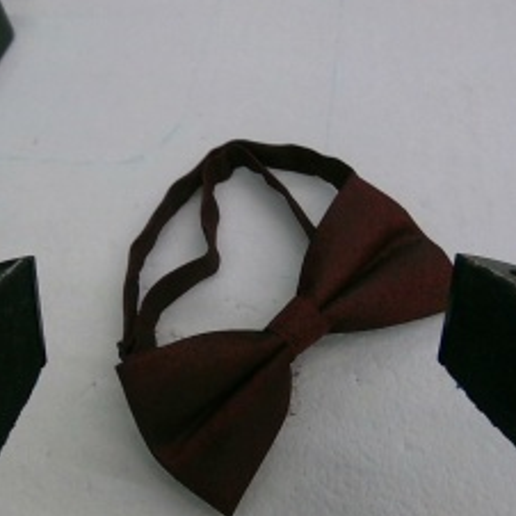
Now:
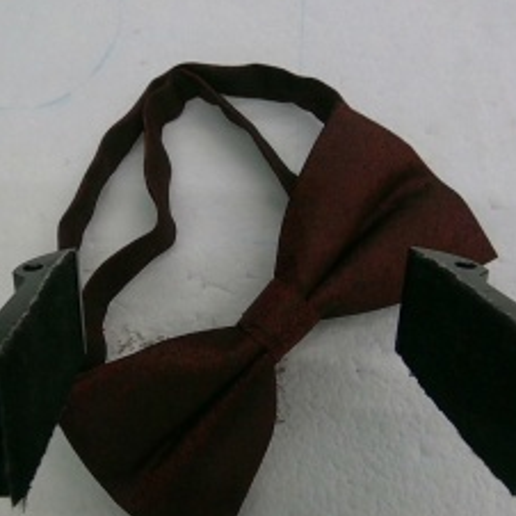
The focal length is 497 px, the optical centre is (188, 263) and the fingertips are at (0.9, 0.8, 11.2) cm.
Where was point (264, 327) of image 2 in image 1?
[286, 327]
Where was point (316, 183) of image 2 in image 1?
[331, 229]
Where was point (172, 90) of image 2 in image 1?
[226, 158]
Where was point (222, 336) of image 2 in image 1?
[252, 334]
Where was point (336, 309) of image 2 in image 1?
[344, 322]
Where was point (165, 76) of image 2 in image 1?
[221, 147]
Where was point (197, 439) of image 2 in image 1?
[228, 410]
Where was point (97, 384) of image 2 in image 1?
[147, 361]
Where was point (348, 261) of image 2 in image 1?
[354, 287]
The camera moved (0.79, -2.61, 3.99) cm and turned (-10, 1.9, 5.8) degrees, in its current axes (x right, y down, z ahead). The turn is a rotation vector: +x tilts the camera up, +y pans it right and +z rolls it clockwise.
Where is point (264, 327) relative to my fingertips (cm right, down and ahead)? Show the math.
Same point in image 1: (286, 327)
Lens distortion: small
Without the rotation = (286, 327) rotated by (10, -1.9, -5.8) degrees = (270, 231)
Disparity in y = 231 − 327 = -96 px
Pixels from centre = 231 − 263 = -32 px
Depth = (focal length × move down − pixels from centre × move ahead) ÷ disparity = (497 × (-2.61) − (-32) × 3.99) ÷ (-96) = (-1297.17 − (-127.68)) ÷ (-96) = -1169.49 ÷ (-96) = 12.2 cm
Right of the camera = (x − centre x) × depth ÷ focal length = (264 − 188) × 12.2 ÷ 497 = 1.9 cm
Down from the camera = (y − centre y) × depth ÷ focal length = (327 − 263) × 12.2 ÷ 497 = 1.6 cm
From the fingertips = (right, down, depth) − fingertips = (1.9, 1.6, 12.2) − (0.9, 0.8, 11.2) = (1.0, 0.8, 1.0) cm
Between the fingers? maybe
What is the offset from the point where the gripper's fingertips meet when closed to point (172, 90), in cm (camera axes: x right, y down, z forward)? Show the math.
Same point in image 1: (226, 158)
Lens distortion: small
Without the rotation = (226, 158) rotated by (10, -1.9, -5.8) degrees = (195, 61)
Disparity in y = 61 − 90 = -29 px
Pixels from centre = 61 − 263 = -202 px
Depth = (focal length × move down − pixels from centre × move ahead) ÷ disparity = (497 × (-2.61) − (-202) × 3.99) ÷ (-29) = (-1297.17 − (-805.98)) ÷ (-29) = -491.19 ÷ (-29) = 16.9 cm
Right of the camera = (x − centre x) × depth ÷ focal length = (172 − 188) × 16.9 ÷ 497 = -0.5 cm
Down from the camera = (y − centre y) × depth ÷ focal length = (90 − 263) × 16.9 ÷ 497 = -5.9 cm
From the fingertips = (right, down, depth) − fingertips = (-0.5, -5.9, 16.9) − (0.9, 0.8, 11.2) = (-1.4, -6.7, 5.7) cm
Between the fingers? no
